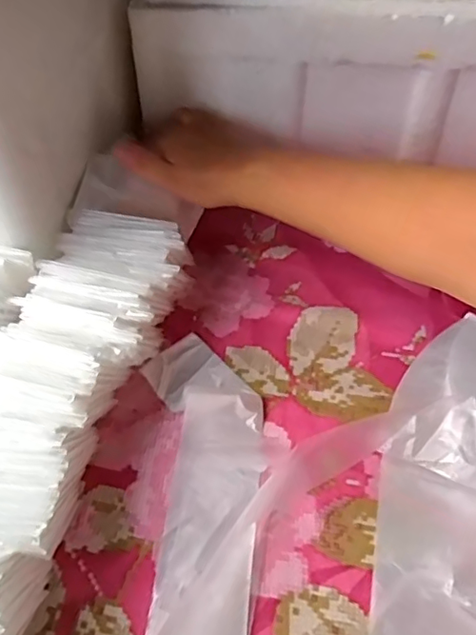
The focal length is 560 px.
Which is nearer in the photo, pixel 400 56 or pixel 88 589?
pixel 88 589

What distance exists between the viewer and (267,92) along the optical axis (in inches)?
19.22

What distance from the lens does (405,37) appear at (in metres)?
0.437

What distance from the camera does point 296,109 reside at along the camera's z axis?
0.497 meters

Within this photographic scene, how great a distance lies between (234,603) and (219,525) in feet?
0.137

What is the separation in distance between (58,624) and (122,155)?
0.326 m

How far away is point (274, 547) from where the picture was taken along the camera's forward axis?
12.79 inches

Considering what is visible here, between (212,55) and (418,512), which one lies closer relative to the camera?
(418,512)

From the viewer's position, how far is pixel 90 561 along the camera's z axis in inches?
12.48

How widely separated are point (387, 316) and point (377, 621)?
212 mm

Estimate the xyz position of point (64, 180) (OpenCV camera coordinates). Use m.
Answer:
(-0.131, -0.103, 0.414)

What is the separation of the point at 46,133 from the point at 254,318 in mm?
201

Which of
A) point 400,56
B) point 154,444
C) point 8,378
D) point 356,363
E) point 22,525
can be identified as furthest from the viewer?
point 400,56

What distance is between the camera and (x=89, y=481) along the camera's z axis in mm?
349

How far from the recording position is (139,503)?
0.340 metres

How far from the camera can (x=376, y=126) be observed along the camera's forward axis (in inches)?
19.50

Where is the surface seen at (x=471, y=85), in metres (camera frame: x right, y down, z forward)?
(0.185, -0.186, 0.461)

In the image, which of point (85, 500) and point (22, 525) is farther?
point (85, 500)

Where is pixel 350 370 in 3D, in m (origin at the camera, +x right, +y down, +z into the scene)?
(0.078, 0.037, 0.402)

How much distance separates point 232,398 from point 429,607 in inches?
6.21

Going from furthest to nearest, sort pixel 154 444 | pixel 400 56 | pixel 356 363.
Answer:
pixel 400 56, pixel 356 363, pixel 154 444

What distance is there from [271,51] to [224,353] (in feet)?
0.826

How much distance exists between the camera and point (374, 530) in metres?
0.331
